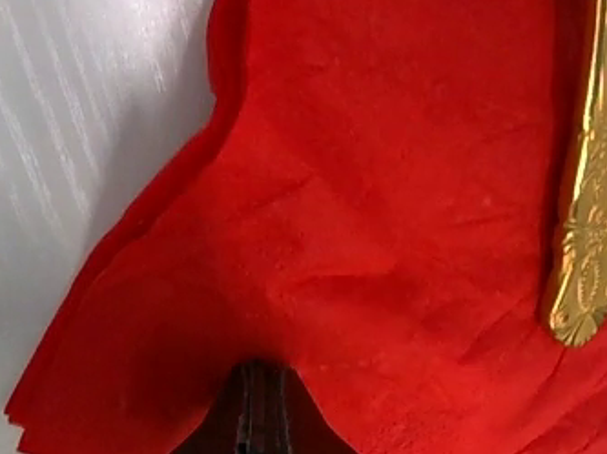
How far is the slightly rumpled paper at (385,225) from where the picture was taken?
148 mm
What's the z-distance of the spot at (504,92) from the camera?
152 mm
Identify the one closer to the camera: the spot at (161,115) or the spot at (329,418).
the spot at (161,115)
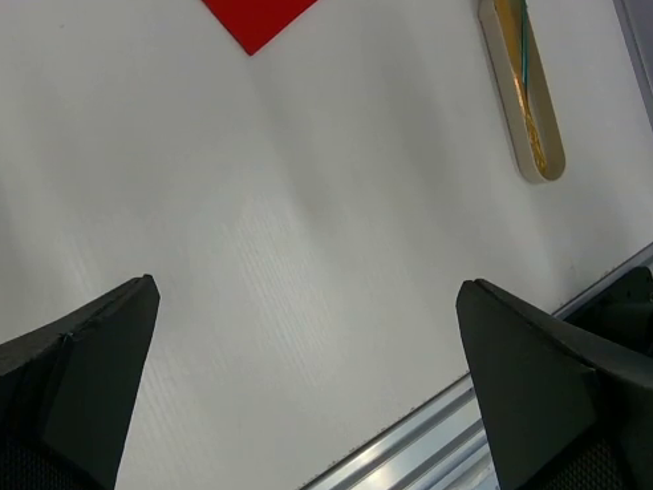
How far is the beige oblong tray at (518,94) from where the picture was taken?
495 mm
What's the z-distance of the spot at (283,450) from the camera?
382 mm
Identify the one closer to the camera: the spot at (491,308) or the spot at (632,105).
the spot at (491,308)
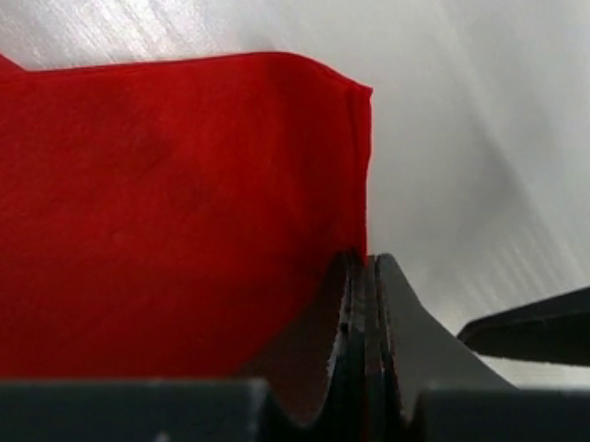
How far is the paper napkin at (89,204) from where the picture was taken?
119 mm
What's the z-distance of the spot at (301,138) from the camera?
136 mm
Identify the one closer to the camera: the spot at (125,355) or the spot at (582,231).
the spot at (125,355)
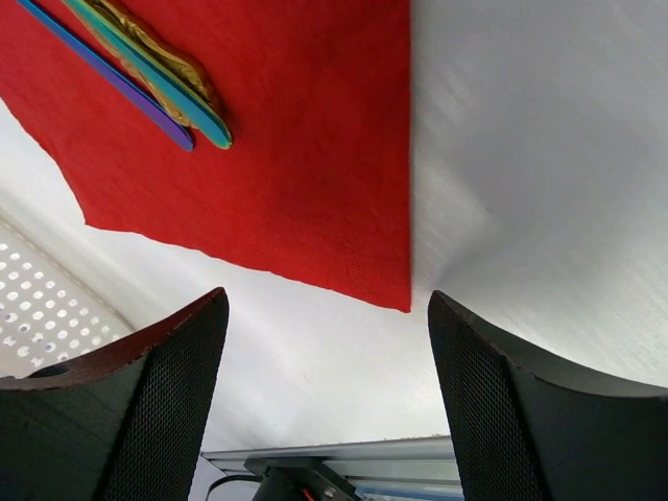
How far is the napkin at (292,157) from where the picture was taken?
138 mm
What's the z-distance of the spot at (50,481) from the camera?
62 mm
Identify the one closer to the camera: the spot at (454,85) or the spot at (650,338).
the spot at (454,85)
